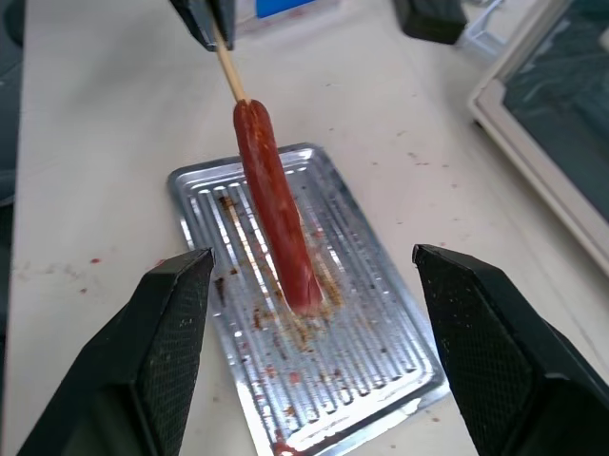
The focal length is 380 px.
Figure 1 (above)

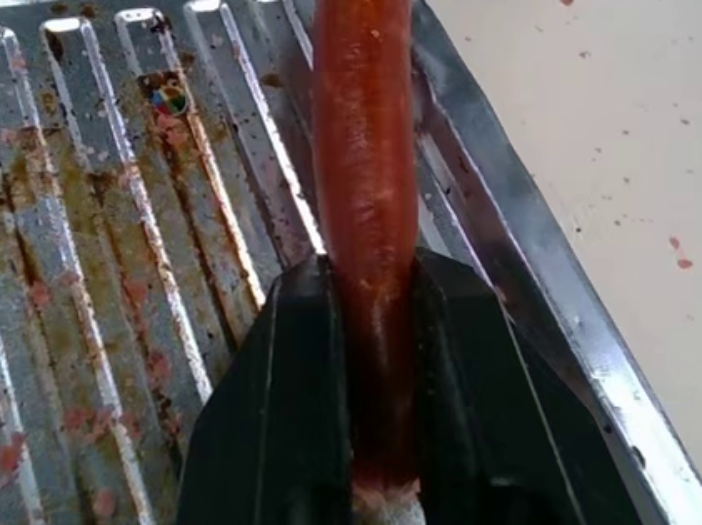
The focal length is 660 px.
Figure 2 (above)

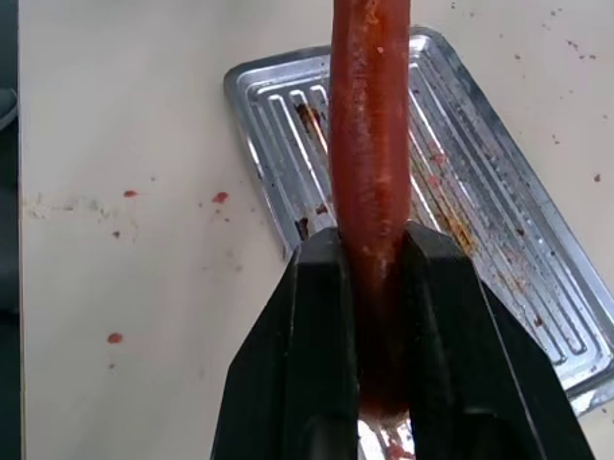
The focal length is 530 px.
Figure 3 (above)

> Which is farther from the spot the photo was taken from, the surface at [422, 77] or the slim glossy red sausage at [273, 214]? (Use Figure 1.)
Probably the surface at [422, 77].
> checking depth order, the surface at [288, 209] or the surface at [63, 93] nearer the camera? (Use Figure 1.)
Pretty sure it's the surface at [288, 209].
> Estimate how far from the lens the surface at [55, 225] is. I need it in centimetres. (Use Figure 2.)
It's about 10.3 centimeters away.
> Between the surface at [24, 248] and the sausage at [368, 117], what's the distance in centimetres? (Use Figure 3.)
Straight line: 20.9 centimeters.
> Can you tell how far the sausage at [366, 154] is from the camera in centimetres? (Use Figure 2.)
The camera is 9.5 centimeters from the sausage at [366, 154].
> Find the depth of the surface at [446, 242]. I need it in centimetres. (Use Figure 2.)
Close to 11.6 centimeters.
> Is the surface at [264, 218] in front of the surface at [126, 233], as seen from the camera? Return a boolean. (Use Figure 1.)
True
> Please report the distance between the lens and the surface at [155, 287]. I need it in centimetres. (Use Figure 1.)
Around 7.2 centimeters.
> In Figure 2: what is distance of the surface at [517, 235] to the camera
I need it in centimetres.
11.7 centimeters, roughly.
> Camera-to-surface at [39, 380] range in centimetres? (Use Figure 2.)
Depth: 9.4 centimeters.
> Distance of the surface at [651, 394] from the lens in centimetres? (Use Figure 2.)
It's roughly 11.3 centimeters from the lens.
